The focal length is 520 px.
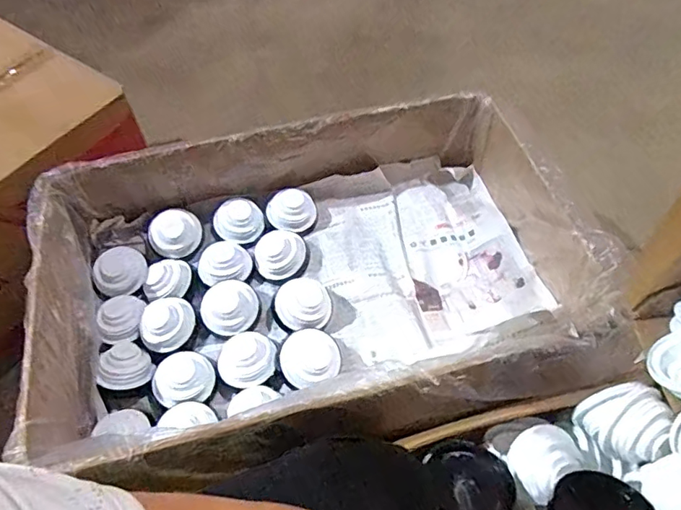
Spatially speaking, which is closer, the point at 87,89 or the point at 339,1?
the point at 87,89

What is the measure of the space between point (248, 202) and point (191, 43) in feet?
2.642

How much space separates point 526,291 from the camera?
77.6 centimetres

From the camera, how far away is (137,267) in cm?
79.0

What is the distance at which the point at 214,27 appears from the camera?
1.404m

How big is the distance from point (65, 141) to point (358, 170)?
0.466 meters

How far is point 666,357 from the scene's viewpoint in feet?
1.787

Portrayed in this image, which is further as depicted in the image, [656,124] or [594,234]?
[656,124]

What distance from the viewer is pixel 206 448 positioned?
0.534 metres

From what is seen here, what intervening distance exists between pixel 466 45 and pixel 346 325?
3.251 feet

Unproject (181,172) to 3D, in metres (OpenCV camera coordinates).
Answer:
(-0.241, -0.126, 0.788)

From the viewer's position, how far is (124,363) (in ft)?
2.374

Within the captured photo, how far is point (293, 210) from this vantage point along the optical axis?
85.6cm

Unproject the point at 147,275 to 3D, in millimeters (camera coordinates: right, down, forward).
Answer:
(-292, 32, 786)

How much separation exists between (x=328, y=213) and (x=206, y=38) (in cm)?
82.6

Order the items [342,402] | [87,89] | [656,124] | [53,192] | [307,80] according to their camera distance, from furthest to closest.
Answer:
[307,80], [656,124], [87,89], [53,192], [342,402]

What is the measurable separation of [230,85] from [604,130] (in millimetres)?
942

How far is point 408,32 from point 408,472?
4.034 feet

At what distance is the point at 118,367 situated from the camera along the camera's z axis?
718mm

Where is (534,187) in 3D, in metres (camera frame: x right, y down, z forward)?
(0.270, -0.093, 0.733)

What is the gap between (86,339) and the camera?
70.1 centimetres

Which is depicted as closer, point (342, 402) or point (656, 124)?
point (342, 402)

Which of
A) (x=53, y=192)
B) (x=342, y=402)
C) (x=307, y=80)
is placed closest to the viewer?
(x=342, y=402)
